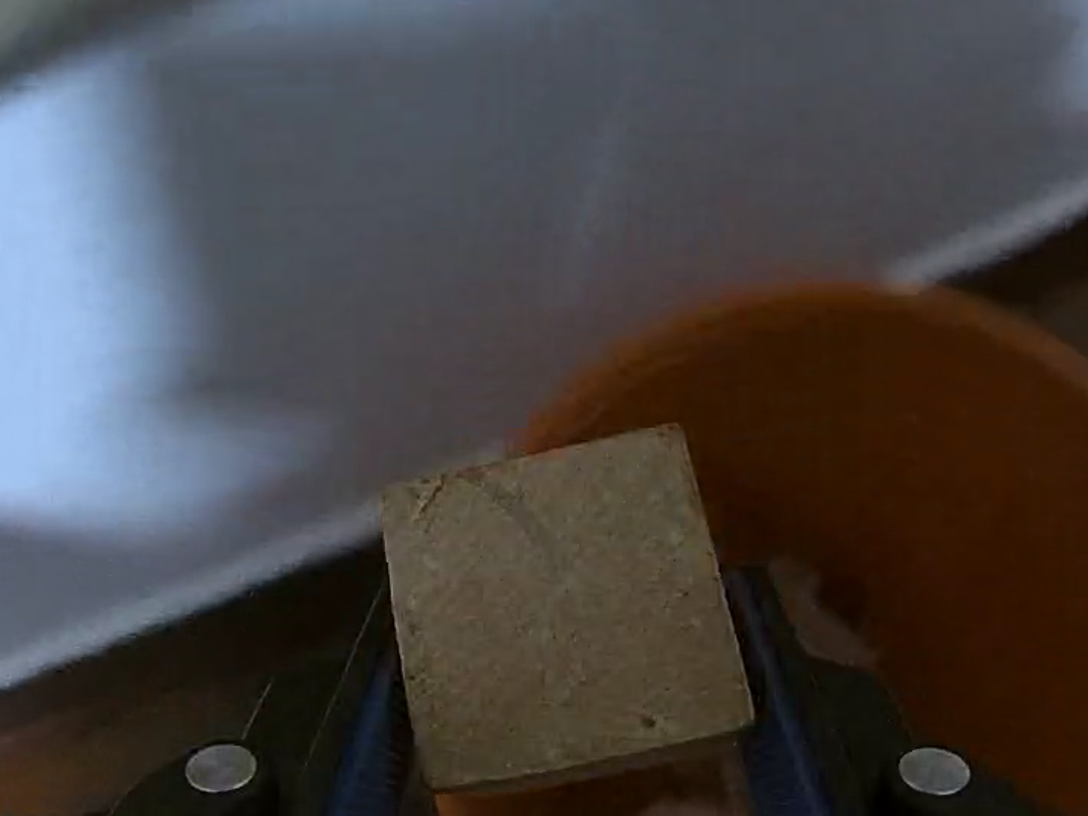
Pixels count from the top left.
If the orange bowl @ x=978, y=505 stays put, does the tan cork-like block @ x=555, y=587 need a nudge closer to the camera or farther from the camera to meet it?
farther
The orange bowl @ x=978, y=505 doesn't move. Which way, right or left, does the tan cork-like block @ x=555, y=587 need to travel in the image to reach it?
right
Is the tan cork-like block @ x=555, y=587 over 20 millimetres wide? Answer yes or no.
yes
